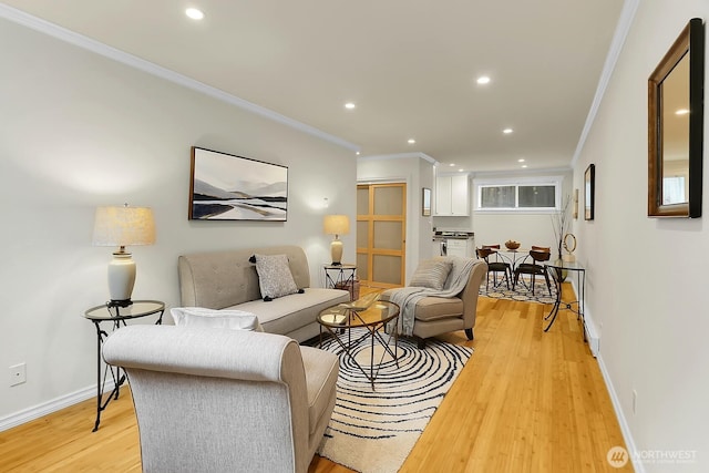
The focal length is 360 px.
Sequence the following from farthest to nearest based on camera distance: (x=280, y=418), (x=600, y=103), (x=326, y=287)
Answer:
1. (x=326, y=287)
2. (x=600, y=103)
3. (x=280, y=418)

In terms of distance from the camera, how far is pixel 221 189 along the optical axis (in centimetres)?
356

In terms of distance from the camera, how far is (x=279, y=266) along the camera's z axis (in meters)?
3.75

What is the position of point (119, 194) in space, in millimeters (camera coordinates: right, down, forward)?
(-1801, -322, 2781)

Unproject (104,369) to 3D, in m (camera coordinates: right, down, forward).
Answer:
(-1.86, 0.99, 2.71)

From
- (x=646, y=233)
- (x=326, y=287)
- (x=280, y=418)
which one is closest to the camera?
(x=280, y=418)

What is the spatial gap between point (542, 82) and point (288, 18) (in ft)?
7.46

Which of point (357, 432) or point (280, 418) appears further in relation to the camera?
point (357, 432)

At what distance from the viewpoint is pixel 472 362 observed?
3297mm

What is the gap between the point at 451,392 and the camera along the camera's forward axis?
8.92 feet

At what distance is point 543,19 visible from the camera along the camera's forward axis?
2234mm

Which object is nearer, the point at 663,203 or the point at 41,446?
the point at 663,203

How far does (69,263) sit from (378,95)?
290cm

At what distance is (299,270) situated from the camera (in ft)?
13.7

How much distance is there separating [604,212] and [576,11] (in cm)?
167

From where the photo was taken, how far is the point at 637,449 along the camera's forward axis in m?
1.85

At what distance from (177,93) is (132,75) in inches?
15.4

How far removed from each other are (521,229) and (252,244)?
6671mm

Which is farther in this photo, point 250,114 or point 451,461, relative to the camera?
point 250,114

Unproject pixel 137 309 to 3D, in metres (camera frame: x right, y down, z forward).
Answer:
(-1.48, 0.50, 2.49)

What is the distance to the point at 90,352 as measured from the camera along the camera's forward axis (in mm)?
2639

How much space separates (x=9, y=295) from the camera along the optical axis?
223 centimetres

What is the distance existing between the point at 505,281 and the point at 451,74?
5622 mm
